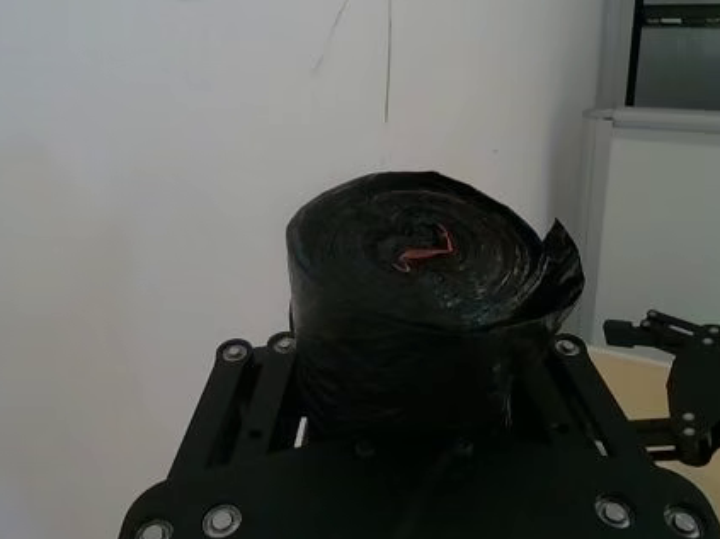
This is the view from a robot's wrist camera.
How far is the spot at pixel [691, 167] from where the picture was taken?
0.887 m
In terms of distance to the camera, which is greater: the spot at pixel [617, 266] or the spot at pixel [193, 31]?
The spot at pixel [617, 266]
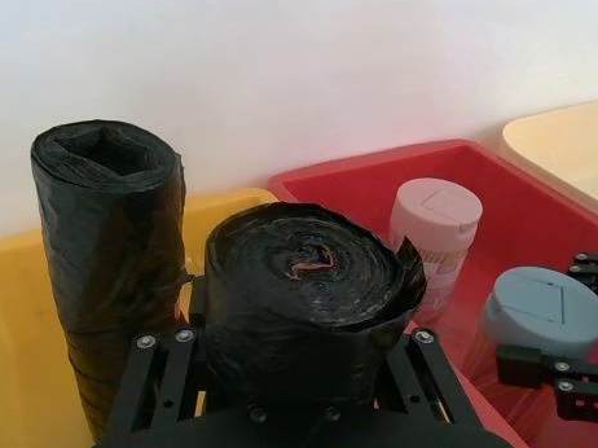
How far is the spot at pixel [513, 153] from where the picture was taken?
0.405 m
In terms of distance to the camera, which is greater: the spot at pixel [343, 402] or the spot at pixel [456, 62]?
The spot at pixel [456, 62]
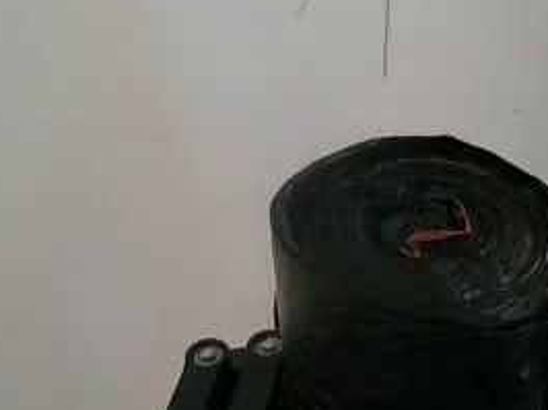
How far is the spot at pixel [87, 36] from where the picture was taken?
0.240 m
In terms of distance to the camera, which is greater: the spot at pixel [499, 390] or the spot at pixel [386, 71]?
The spot at pixel [386, 71]
